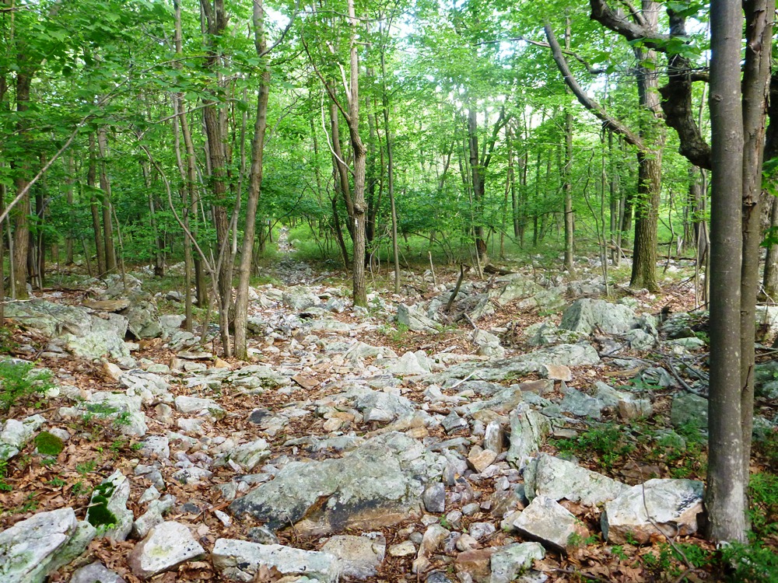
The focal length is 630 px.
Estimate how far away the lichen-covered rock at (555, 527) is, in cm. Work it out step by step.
Endpoints: (525, 507), (578, 547)
Real span ≈ 32.8 cm
Span in the image = sqrt((578 - 525)^2 + (547 - 507)^2) = 66 px
Depth = focal length * real span / span in the image = 630 * 32.8 / 66 = 313.1 cm
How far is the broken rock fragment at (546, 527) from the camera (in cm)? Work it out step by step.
Endpoints: (524, 508), (578, 547)
Real span ≈ 33.0 cm
Span in the image = sqrt((578 - 524)^2 + (547 - 508)^2) = 67 px
Depth = focal length * real span / span in the image = 630 * 33.0 / 67 = 310.3 cm
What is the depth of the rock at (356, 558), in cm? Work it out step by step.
Endpoints: (319, 549), (385, 549)
Real span ≈ 30.2 cm
Span in the image = 385 - 319 = 66 px
Depth = focal length * real span / span in the image = 630 * 30.2 / 66 = 288.3 cm
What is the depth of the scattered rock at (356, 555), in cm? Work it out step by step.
Endpoints: (319, 550), (385, 550)
Real span ≈ 30.3 cm
Span in the image = 385 - 319 = 66 px
Depth = focal length * real span / span in the image = 630 * 30.3 / 66 = 289.2 cm
